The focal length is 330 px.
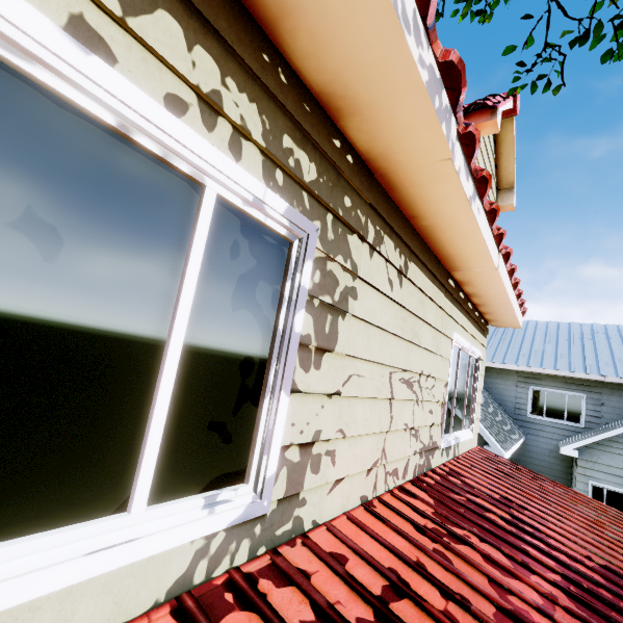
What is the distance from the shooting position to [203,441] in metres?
1.28

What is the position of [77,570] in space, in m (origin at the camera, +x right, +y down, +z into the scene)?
(-0.64, 0.71, 0.89)

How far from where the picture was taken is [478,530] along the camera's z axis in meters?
2.54

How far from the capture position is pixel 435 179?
2177 millimetres

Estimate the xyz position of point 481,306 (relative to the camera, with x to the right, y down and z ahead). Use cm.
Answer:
(255, -7, 508)

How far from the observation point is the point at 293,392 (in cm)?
163

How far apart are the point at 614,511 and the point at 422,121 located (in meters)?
6.03

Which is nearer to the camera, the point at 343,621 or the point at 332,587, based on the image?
the point at 343,621

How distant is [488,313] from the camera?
5445 mm

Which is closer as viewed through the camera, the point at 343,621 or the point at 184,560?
the point at 184,560

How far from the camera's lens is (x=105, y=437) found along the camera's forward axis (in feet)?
3.27

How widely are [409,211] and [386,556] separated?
231cm

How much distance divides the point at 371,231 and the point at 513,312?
395 centimetres

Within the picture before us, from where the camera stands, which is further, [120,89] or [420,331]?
[420,331]

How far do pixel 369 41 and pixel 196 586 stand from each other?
7.24ft

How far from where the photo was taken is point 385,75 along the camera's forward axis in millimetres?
1495

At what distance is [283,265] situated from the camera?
162 cm

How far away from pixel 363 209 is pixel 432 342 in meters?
1.85

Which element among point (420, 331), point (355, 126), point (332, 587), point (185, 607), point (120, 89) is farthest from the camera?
point (420, 331)

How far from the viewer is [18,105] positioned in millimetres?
808

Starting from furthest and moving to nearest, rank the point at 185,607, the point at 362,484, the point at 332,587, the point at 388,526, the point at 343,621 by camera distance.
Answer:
the point at 362,484 > the point at 388,526 > the point at 332,587 > the point at 343,621 > the point at 185,607

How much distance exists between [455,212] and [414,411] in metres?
1.77

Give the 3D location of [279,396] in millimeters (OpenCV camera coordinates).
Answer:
(-152, 401, 1551)
